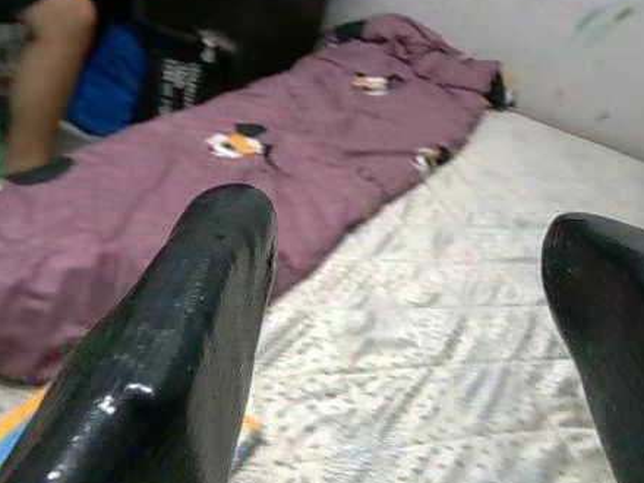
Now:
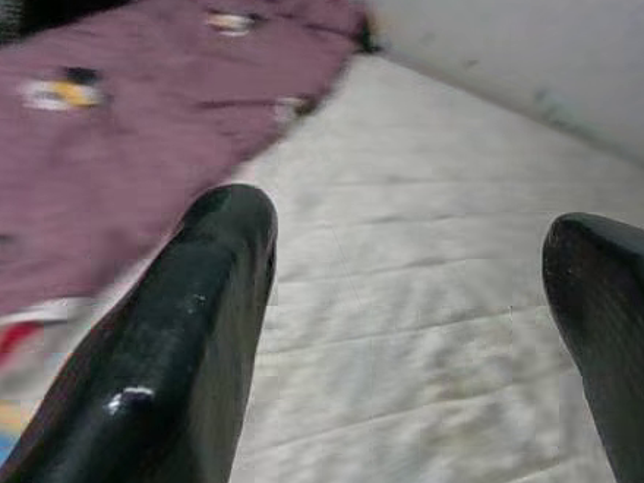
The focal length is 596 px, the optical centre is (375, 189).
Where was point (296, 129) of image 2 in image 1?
[433, 176]
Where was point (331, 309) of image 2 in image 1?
[463, 334]
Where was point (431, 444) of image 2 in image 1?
[560, 463]
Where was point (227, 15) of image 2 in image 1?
[371, 77]
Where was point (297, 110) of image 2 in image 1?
[434, 160]
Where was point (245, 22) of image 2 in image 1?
[387, 83]
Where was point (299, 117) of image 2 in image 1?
[435, 166]
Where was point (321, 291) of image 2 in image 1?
[454, 318]
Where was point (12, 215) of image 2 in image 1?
hidden
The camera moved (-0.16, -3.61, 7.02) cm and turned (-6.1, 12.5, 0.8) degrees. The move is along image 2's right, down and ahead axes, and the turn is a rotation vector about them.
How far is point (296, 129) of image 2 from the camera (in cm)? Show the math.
In image 1: (433, 176)
Lens distortion: small
With the camera's turn undone = (433, 176) rotated by (6.1, -12.5, -0.8) degrees = (302, 112)
Shift in y = 112 − 129 = -17 px
Pixels from centre = 112 − 189 = -77 px
Depth = (focal length × move down − pixels from centre × move ahead) ÷ shift = (596 × (-3.61) − (-77) × 7.02) ÷ (-17) = (-2151.56 − (-540.54)) ÷ (-17) = -1611.02 ÷ (-17) = 94.8 cm
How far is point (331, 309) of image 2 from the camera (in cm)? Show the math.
In image 1: (463, 334)
Lens distortion: small
With the camera's turn undone = (463, 334) rotated by (6.1, -12.5, -0.8) degrees = (333, 267)
Shift in y = 267 − 309 = -42 px
Pixels from centre = 267 − 189 = 78 px
Depth = (focal length × move down − pixels from centre × move ahead) ÷ shift = (596 × (-3.61) − 78 × 7.02) ÷ (-42) = (-2151.56 − 547.56) ÷ (-42) = -2699.12 ÷ (-42) = 64.3 cm
